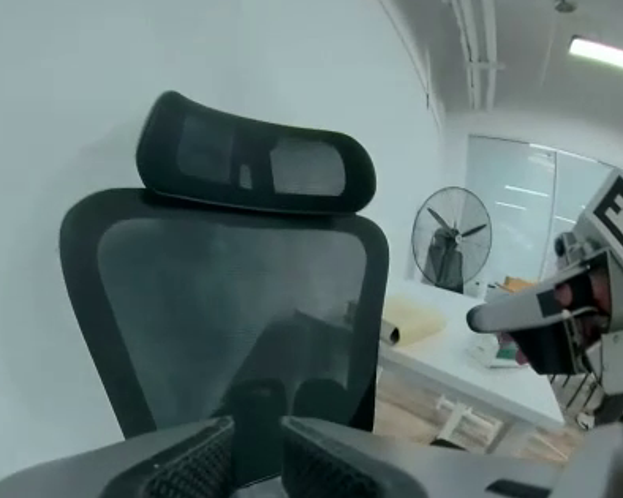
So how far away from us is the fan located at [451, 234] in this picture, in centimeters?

Roughly 192.2 centimeters.

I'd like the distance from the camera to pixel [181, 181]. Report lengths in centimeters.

Roughly 26.5 centimeters.

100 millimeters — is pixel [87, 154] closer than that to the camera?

No.

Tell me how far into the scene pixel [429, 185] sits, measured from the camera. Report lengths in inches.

Roughly 82.3 inches.

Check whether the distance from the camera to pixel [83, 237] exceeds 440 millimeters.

No.

